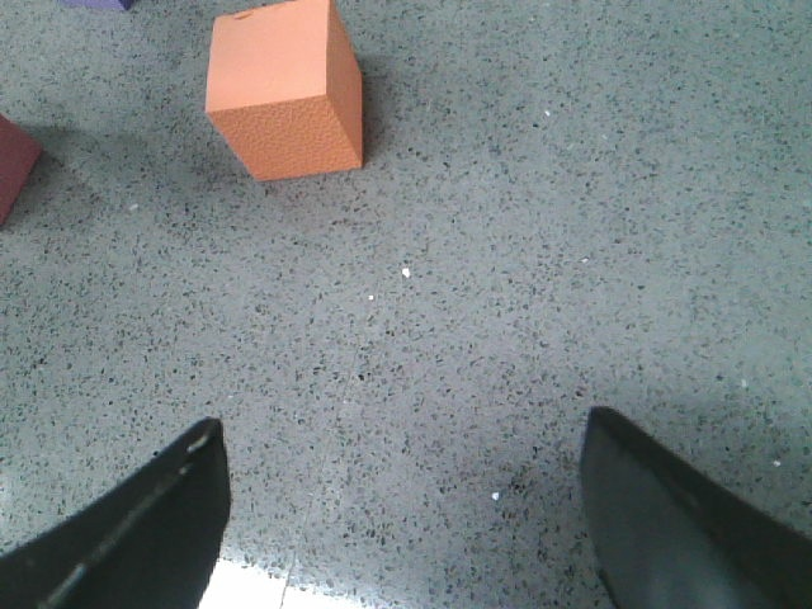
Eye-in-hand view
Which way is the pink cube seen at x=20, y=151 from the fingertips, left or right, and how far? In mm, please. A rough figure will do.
left: 230

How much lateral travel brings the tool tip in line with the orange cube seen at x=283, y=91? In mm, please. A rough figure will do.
left: 59

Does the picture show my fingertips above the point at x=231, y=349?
no

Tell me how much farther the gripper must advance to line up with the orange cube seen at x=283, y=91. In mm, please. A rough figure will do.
201

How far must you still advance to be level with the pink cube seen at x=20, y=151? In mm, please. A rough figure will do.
277

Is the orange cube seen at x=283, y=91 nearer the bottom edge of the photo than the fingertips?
no

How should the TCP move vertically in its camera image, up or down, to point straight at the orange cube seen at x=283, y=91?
up

